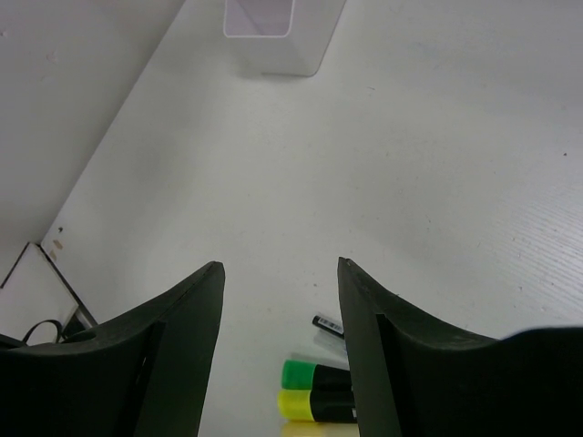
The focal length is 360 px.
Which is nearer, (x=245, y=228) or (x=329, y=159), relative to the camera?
(x=329, y=159)

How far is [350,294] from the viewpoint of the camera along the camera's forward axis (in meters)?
0.12

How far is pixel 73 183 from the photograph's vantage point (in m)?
0.61

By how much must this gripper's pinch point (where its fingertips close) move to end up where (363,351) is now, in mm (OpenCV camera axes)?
(24, 16, -54)

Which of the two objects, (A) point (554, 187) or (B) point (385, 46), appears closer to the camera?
(A) point (554, 187)

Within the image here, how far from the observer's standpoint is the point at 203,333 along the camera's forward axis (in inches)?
4.44

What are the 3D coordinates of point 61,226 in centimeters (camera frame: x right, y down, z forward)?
(-38.0, 0.8, 58.4)

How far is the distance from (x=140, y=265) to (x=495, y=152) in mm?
427

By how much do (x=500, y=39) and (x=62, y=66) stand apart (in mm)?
572

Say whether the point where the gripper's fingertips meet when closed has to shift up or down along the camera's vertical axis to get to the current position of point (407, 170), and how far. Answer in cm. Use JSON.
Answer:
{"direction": "up", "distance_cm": 6.7}

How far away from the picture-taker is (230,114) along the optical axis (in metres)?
0.47

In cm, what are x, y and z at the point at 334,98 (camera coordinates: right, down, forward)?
(4.6, -13.7, 40.2)

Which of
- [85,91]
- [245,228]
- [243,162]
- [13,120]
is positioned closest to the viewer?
[245,228]

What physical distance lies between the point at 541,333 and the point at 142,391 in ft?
0.22

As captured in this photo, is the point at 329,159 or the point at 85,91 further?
the point at 85,91

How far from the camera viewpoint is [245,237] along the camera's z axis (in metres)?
0.41

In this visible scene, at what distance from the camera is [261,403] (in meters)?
0.35

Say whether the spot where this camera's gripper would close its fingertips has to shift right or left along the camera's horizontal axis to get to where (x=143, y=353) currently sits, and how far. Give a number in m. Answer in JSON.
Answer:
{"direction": "left", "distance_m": 0.024}

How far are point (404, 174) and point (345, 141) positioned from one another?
7.4cm

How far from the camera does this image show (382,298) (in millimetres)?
100

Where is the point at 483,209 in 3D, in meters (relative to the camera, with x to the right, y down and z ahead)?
(0.161, -0.010, 0.303)

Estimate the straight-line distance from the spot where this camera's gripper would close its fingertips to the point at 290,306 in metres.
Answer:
0.22

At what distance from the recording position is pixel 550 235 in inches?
10.86

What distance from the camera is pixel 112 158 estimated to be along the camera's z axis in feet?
1.86

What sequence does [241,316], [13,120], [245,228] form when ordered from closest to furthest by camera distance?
[241,316], [245,228], [13,120]

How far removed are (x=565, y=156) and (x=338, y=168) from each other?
0.636 ft

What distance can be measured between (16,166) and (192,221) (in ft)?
1.05
